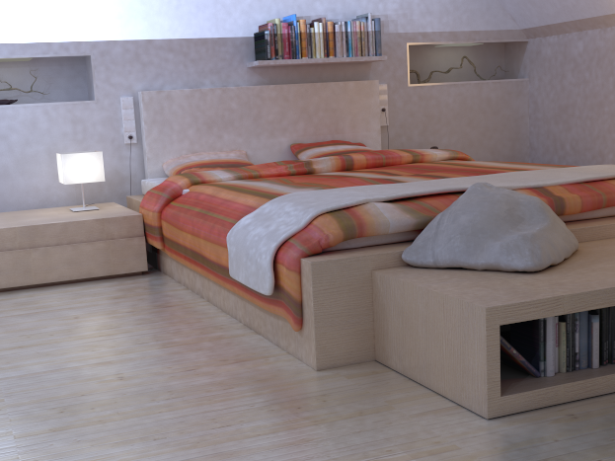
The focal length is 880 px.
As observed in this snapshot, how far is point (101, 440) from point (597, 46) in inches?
187

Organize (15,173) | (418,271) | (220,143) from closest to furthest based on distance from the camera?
(418,271) → (15,173) → (220,143)

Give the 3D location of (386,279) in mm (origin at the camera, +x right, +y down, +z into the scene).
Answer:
(249, 156, 2761)

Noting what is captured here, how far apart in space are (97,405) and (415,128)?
164 inches

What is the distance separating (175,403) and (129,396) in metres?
0.17

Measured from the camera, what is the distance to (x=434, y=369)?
2.54m

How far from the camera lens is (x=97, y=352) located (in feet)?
10.4

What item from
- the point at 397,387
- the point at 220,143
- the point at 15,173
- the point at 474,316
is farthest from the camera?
the point at 220,143

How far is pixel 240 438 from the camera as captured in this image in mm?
2259

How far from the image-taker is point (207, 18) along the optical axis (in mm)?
5629

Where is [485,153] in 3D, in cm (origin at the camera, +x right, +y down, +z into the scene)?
(132, -57, 655)

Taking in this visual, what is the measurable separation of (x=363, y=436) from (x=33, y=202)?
3657 mm

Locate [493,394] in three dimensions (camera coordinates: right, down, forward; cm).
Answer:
(49, 43, 230)

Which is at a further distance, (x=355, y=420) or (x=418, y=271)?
(x=418, y=271)

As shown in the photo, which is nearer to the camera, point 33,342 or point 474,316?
point 474,316

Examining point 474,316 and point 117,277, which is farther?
point 117,277

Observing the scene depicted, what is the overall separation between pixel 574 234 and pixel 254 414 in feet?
4.61

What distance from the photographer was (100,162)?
4.93 meters

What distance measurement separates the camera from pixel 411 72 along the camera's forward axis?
6418 mm

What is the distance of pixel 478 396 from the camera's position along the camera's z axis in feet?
7.67

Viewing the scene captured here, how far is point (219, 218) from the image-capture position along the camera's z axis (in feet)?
12.0

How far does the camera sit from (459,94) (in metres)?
6.41

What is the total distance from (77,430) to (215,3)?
3829 millimetres
